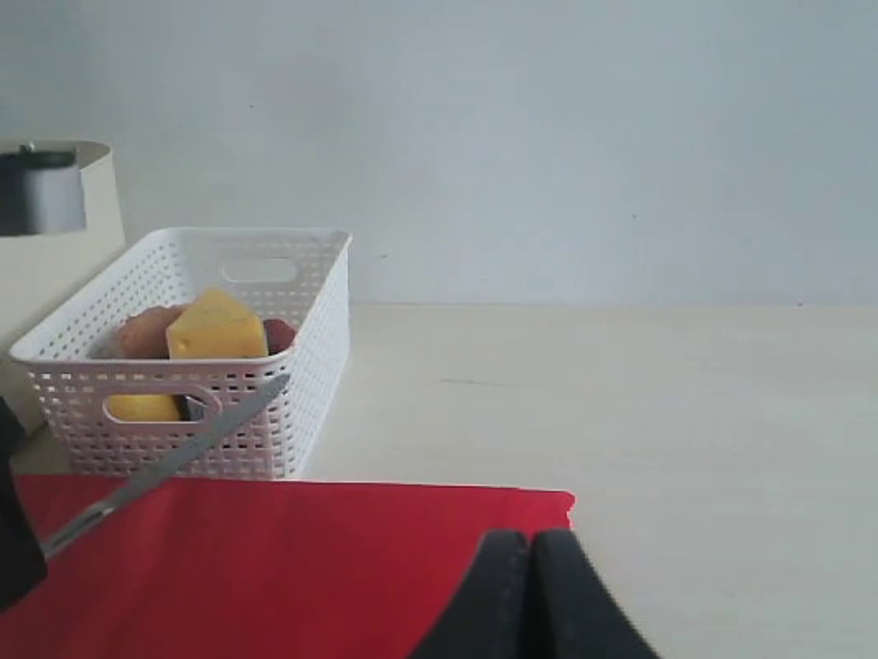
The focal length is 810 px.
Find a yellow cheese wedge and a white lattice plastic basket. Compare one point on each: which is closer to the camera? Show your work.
Yellow cheese wedge: at (218, 328), depth ≈ 46.6 cm
White lattice plastic basket: at (287, 272), depth ≈ 62.1 cm
Comparison: 46.6 < 62.1
Answer: yellow cheese wedge
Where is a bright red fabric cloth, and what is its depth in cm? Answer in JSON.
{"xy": [206, 635], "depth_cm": 36.2}
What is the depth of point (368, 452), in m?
0.50
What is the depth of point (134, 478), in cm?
43.9
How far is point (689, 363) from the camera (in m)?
0.61
